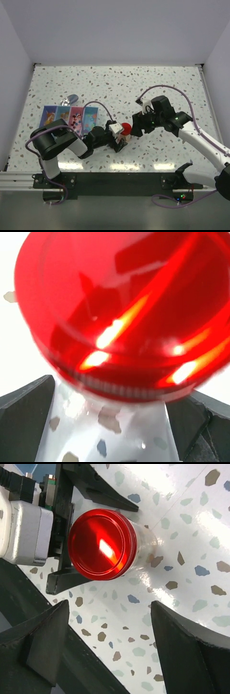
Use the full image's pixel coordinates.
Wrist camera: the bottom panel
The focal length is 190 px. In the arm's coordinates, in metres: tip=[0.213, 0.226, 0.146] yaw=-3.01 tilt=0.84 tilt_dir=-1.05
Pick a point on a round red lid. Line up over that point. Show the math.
Round red lid: pixel (102, 543)
Going straight down, the gripper lands at: (147, 583)
Gap right in the image ≈ -0.013 m
Gap up in the image ≈ 0.049 m
Image right, in the arm's axes = (cos(yaw), sin(yaw)) = (cos(-3.01), sin(-3.01)) = (-0.991, -0.131)
Image up, in the arm's axes = (-sin(yaw), cos(yaw)) = (0.131, -0.991)
Move = gap right × image right + gap up × image up = -0.013 × (-0.991, -0.131) + 0.049 × (0.131, -0.991) = (0.019, -0.047) m
New position = tip + move = (0.213, 0.226) + (0.019, -0.047) = (0.232, 0.179) m
Length of the move = √(0.019² + (-0.047)²) = 0.051 m
Lined up already (within 0.02 m)? 0.051 ≥ 0.02, so no
